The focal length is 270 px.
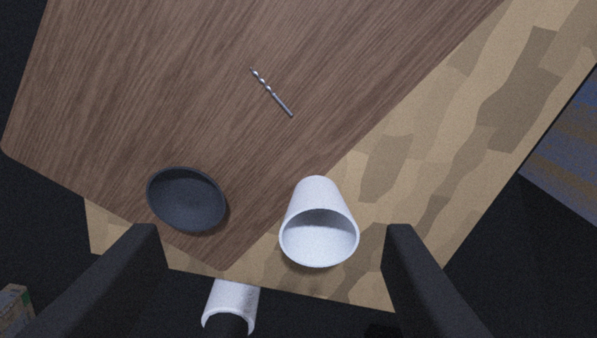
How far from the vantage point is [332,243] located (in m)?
0.315

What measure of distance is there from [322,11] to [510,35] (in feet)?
0.607

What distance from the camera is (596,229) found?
1.363 m

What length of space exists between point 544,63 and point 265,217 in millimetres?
357

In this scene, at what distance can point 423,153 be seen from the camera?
1.058 ft

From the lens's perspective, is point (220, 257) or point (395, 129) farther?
point (220, 257)

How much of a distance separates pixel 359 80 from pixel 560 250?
1.835m

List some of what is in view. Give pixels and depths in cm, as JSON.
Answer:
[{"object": "bowl", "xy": [185, 198], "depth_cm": 35.4}, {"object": "cup", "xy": [318, 226], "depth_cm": 34.3}]

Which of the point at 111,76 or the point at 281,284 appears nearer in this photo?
the point at 111,76

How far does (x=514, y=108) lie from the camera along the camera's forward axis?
29.5 cm

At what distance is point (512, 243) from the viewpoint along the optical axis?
1417 millimetres

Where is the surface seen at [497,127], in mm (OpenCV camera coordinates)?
(225, -47, 305)

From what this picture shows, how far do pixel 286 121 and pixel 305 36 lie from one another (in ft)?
0.293

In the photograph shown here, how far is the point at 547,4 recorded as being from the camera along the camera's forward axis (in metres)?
0.250

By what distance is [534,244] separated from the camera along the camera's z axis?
1.419m

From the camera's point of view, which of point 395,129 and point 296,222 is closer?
point 395,129

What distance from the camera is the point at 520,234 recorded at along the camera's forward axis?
138.7 cm

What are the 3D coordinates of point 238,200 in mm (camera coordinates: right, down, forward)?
(-80, 42, 359)
